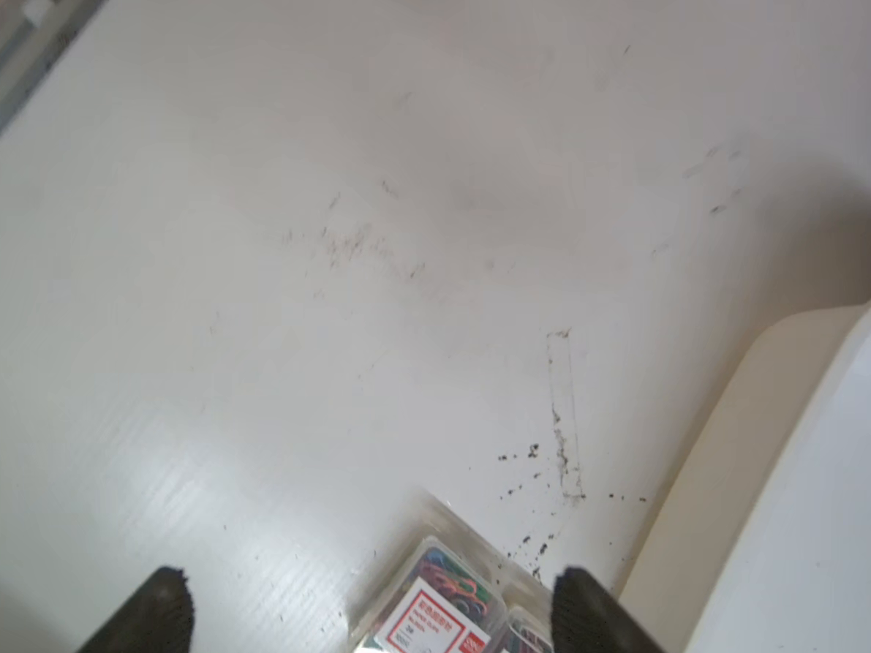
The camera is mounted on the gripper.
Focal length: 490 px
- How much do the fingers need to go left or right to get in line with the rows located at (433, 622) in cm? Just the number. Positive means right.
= 2.8
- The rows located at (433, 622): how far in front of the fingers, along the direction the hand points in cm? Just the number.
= 8.5
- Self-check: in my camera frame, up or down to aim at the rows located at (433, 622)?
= down
